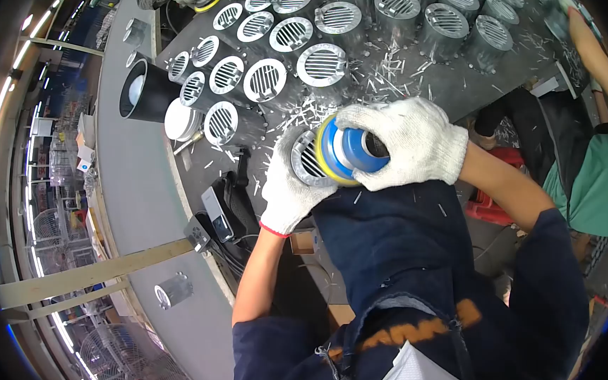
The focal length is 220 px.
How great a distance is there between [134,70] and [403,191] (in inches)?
34.08

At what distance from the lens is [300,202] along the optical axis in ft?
1.14

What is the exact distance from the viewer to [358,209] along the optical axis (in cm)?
55.2

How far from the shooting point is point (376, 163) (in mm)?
242

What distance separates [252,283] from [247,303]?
43mm

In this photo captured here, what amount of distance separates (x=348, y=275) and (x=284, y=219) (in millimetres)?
285

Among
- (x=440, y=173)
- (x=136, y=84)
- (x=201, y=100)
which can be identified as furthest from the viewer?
(x=136, y=84)

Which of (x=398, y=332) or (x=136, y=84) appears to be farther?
(x=136, y=84)

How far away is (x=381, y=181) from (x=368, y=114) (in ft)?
0.26

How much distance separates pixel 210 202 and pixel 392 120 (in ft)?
1.42

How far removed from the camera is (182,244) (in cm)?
49.6

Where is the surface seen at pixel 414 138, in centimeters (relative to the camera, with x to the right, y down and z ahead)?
(11.9, -5.5, 20.7)

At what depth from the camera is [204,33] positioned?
56.0cm

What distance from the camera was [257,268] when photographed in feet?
1.18

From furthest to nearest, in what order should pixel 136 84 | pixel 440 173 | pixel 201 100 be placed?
1. pixel 136 84
2. pixel 201 100
3. pixel 440 173

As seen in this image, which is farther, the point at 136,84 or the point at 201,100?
the point at 136,84

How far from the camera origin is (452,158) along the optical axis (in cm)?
20.2

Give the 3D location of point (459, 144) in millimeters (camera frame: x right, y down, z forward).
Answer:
(177, -51, 197)

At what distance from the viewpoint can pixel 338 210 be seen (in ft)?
1.92

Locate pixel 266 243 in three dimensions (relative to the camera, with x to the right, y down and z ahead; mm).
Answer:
(-66, 93, 366)

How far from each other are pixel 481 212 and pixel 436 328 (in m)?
1.00

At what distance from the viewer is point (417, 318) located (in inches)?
9.50
